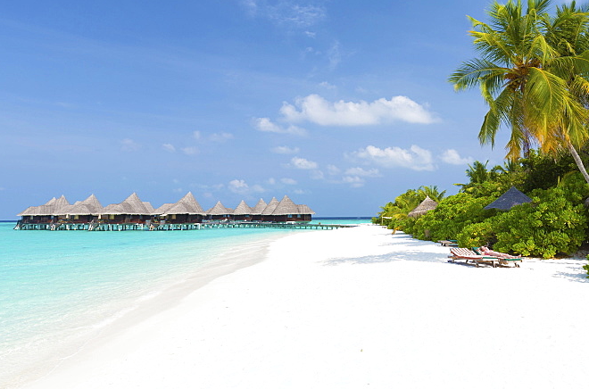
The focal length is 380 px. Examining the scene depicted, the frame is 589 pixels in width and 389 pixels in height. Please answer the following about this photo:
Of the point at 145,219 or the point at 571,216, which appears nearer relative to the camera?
the point at 571,216

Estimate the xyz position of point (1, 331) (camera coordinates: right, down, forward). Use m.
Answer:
(-4.85, 2.28, 7.45)

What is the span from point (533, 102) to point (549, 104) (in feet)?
2.26

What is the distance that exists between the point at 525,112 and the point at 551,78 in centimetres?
114

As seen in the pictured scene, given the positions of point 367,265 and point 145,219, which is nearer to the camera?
point 367,265

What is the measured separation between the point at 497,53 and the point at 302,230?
124 ft

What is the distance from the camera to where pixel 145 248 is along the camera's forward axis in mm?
25262

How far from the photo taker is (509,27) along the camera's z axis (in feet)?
33.4

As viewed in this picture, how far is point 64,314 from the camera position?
8338mm

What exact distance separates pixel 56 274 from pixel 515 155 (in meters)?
15.7

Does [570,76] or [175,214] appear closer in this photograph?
[570,76]

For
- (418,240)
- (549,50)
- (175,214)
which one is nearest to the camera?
(549,50)

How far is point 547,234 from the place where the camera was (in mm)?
10221

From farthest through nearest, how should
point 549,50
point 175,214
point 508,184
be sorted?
point 175,214
point 508,184
point 549,50

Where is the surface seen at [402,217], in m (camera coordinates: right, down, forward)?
(7.99, 1.68, 27.30)

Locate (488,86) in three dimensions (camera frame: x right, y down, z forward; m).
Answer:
(6.13, -3.42, 11.05)

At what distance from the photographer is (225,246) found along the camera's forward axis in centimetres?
2446

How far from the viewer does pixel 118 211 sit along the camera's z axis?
53.9m

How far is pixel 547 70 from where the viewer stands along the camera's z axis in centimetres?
998

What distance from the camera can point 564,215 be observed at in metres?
9.91

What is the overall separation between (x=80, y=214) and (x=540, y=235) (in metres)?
56.2

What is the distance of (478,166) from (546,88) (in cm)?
2262

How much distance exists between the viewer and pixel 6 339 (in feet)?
22.8
